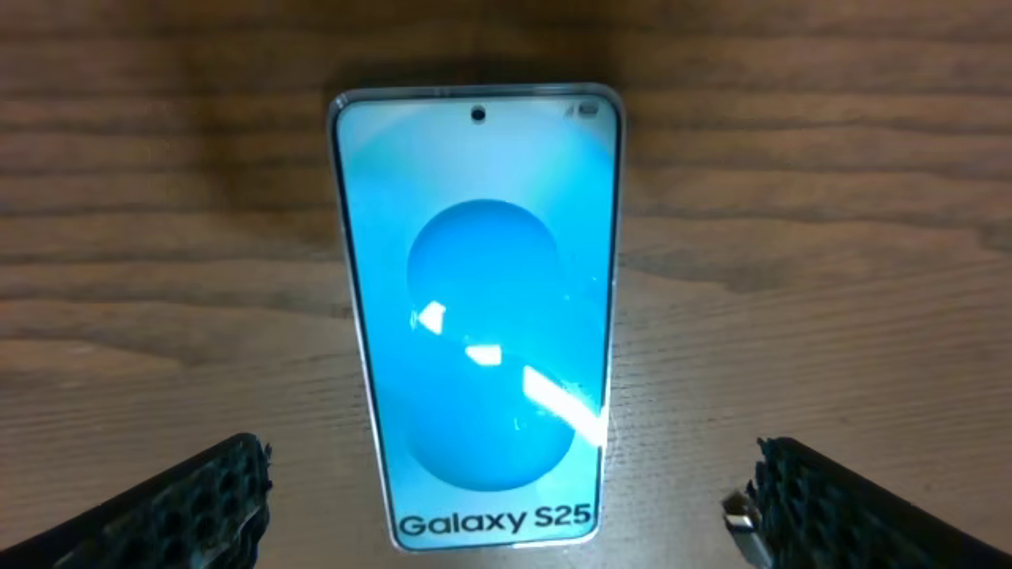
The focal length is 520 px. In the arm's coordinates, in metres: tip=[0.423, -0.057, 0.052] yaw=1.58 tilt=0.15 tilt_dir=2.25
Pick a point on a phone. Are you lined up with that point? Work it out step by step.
Phone: at (479, 166)
Spot straight below the gripper: (485, 342)
Offset right in the picture ≈ -0.001 m
Offset up in the picture ≈ 0.048 m
Picture right, in the arm's axes = (cos(yaw), sin(yaw)) = (cos(1.58), sin(1.58)) = (-0.009, 1.000)
Picture up, in the arm's axes = (-sin(yaw), cos(yaw)) = (-1.000, -0.009)
Move = offset right × picture right + offset up × picture up = -0.001 × (-0.009, 1.000) + 0.048 × (-1.000, -0.009) = (-0.048, -0.001) m
Goal = tip + move = (0.423, -0.057) + (-0.048, -0.001) = (0.375, -0.058) m
Length of the move = √((-0.048)² + (-0.001)²) = 0.048 m
Lined up (within 0.02 m)? 0.048 ≥ 0.02, so no
